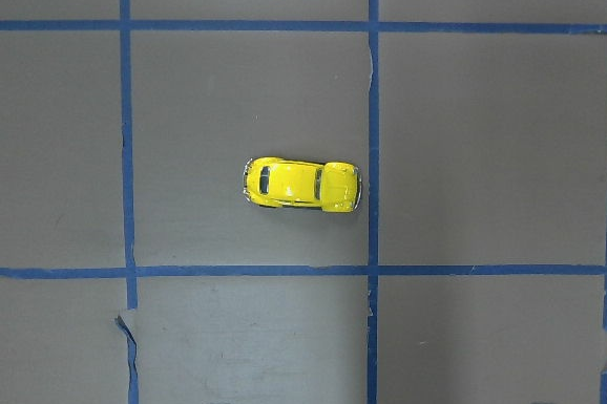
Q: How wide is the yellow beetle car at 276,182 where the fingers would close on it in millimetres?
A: 42 mm, roughly.
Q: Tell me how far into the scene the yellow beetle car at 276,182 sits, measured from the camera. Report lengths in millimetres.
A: Somewhere near 452 mm.
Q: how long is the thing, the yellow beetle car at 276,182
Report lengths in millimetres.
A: Approximately 112 mm.
